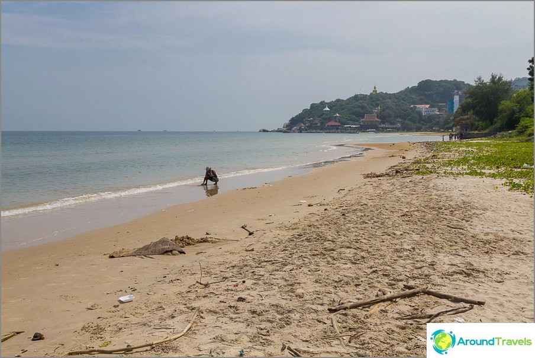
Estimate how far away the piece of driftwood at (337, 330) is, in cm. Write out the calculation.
Endpoints: (331, 316), (343, 347)
Actual size ≈ 34.4 cm
Apparent size = sqrt((343 - 331)^2 + (347 - 316)^2) = 33 px
Focal length ≈ 370 px
Depth = focal length * actual size / apparent size = 370 * 34.4 / 33 = 385.7 cm
